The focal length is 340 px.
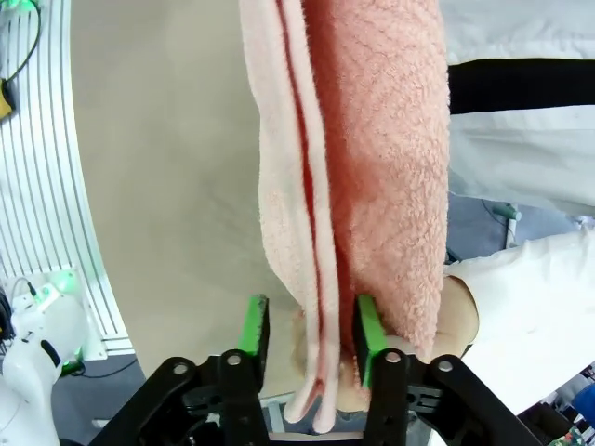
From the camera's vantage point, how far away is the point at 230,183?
0.512m

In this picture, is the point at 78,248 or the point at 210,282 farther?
the point at 78,248

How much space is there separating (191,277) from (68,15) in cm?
60.6

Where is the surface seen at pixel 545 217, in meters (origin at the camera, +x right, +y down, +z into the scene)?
(1.602, -0.068, 1.776)

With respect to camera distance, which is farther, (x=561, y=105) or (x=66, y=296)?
(x=66, y=296)

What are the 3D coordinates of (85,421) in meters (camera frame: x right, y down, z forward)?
(-1.328, 1.205, 1.547)

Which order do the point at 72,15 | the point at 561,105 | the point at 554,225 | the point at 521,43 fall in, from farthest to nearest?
1. the point at 554,225
2. the point at 72,15
3. the point at 521,43
4. the point at 561,105

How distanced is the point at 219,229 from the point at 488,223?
5.546 feet

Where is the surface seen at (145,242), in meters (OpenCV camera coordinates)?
(-0.249, 0.022, 0.508)

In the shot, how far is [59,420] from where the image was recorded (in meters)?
1.510

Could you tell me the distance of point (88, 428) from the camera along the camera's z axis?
1.561m

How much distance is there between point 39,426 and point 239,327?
41.5cm

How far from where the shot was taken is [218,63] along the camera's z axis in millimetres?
457

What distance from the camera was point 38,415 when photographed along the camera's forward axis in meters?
0.368

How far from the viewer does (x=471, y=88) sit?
42.8 cm

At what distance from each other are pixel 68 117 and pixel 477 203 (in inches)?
71.74

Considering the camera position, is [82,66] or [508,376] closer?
[82,66]

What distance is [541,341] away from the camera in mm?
833

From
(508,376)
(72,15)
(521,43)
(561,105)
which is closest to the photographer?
(561,105)

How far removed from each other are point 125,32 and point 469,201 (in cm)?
171.4

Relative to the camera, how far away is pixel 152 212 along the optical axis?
499mm

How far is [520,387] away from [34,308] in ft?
4.641

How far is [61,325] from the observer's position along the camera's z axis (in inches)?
21.71
